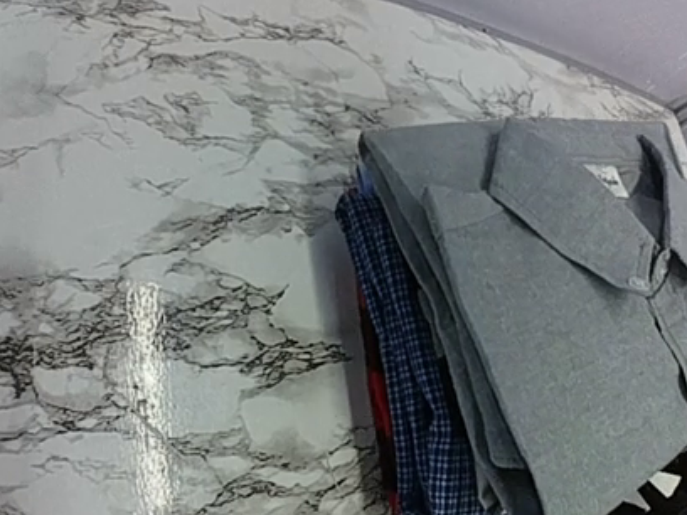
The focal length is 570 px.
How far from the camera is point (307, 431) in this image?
1.029ft

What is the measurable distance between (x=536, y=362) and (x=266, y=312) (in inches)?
6.22

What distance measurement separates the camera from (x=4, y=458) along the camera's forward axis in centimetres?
23.8

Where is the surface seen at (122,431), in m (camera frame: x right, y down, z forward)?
(-0.116, 0.088, 0.270)

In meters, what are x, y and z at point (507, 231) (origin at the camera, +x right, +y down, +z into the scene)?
(0.084, -0.014, 0.283)

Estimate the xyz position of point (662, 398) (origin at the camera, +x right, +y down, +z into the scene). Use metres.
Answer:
(0.167, 0.073, 0.259)

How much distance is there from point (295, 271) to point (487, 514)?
18.1cm

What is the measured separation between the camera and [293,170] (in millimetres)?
375

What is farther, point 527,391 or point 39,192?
point 39,192

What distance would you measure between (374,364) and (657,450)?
173mm

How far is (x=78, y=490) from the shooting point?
24.9 centimetres

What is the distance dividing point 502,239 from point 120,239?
8.22 inches

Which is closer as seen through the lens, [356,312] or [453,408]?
[453,408]

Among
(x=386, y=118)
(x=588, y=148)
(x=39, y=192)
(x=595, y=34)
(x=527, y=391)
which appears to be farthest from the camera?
(x=595, y=34)

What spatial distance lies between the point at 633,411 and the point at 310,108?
29.1cm

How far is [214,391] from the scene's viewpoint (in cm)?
30.0

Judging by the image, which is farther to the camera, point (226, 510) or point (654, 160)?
point (654, 160)

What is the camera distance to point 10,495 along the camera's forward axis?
0.233 meters

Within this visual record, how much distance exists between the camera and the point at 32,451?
24.6 centimetres

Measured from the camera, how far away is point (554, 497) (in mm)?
220

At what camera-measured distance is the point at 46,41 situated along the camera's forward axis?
327mm

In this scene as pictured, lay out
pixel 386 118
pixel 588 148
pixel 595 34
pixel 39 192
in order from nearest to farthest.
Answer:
pixel 39 192 → pixel 588 148 → pixel 386 118 → pixel 595 34

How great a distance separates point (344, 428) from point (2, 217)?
23.2cm
